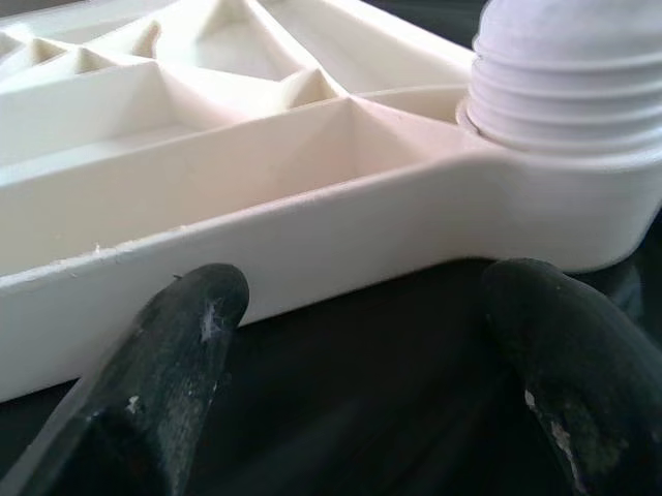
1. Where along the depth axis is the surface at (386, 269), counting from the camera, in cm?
10.0 cm
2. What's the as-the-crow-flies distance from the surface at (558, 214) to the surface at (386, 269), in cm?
4.1 cm
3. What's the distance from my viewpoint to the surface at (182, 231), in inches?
3.2 in
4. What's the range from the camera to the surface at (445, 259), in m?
0.102 m
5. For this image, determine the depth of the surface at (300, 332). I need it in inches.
4.0 in
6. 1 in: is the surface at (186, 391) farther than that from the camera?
yes
